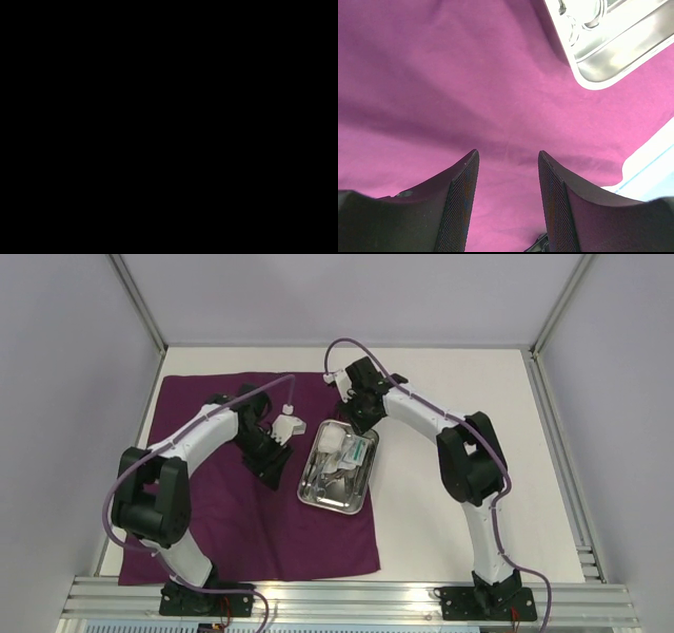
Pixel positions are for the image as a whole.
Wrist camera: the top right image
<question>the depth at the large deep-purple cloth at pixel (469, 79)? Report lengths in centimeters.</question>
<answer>Approximately 17.6 cm.</answer>
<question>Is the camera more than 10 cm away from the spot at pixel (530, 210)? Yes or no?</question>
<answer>Yes.</answer>
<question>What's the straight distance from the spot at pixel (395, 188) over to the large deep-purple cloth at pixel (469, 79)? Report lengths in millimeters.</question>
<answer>Approximately 142 mm.</answer>
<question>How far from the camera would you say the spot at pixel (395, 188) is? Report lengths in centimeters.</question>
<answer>Approximately 21.5 cm.</answer>
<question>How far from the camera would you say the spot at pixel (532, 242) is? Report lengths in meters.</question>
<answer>Approximately 0.359 m.</answer>
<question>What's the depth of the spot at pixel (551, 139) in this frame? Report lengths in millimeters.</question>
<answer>Approximately 240 mm.</answer>
